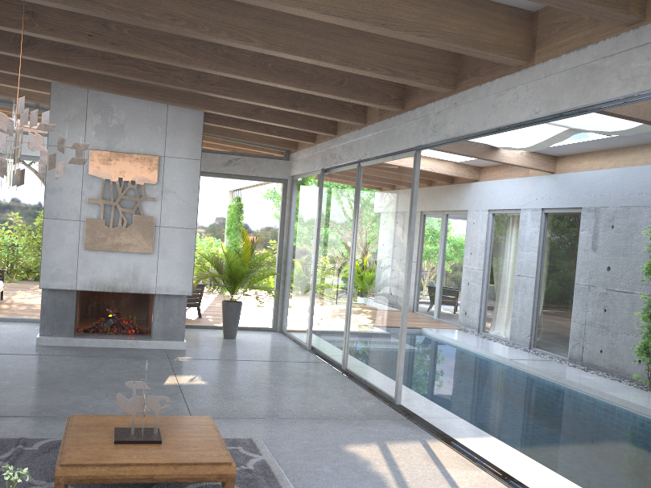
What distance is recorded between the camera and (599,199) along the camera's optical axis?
36.7 ft

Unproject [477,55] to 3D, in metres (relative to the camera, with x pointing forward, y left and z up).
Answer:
(5.33, -1.11, 1.38)

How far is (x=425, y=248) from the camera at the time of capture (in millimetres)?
17227

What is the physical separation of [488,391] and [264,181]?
5.41 metres

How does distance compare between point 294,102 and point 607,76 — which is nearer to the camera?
point 607,76

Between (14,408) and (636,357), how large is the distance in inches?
320

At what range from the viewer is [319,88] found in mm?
7339

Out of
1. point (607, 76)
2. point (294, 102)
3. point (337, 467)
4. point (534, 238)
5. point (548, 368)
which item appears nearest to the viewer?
point (607, 76)

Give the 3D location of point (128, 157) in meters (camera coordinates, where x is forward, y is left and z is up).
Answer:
(9.62, 2.68, 1.17)

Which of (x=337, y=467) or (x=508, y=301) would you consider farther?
(x=508, y=301)

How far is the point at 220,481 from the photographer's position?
167 inches

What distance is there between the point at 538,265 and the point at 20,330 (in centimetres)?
861

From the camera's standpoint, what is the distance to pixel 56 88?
9.37m

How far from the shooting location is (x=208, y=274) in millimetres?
11183

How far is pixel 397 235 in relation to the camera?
7955 millimetres

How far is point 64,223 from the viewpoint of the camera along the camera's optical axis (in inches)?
372

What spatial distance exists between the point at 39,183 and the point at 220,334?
3.80 metres

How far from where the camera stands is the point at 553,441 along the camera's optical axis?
6.93 m

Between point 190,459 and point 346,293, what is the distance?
5402 mm

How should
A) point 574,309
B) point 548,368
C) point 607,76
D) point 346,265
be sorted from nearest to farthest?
point 607,76 < point 346,265 < point 548,368 < point 574,309

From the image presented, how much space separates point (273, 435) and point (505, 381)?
4739 mm

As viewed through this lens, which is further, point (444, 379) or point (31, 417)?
point (444, 379)

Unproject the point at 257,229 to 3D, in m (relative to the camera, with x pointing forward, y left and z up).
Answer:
(12.39, 1.19, 0.25)
